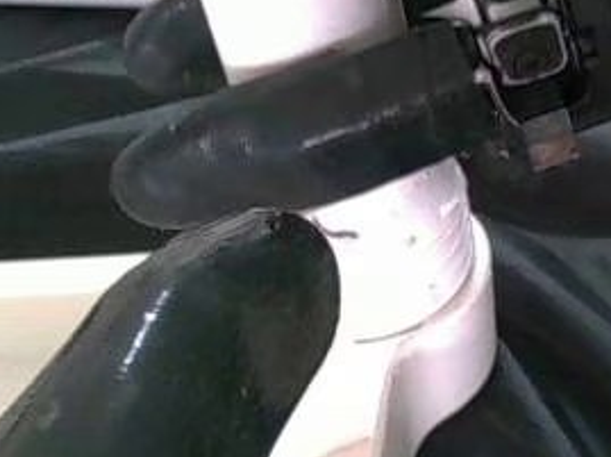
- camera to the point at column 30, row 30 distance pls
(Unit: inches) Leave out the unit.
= 15.2
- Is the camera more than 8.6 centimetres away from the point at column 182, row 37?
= yes
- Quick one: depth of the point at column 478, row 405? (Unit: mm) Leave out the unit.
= 214
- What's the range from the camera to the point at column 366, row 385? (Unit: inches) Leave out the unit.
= 7.8
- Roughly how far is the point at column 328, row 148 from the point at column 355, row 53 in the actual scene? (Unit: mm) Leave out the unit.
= 17
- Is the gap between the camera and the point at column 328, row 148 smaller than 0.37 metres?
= yes
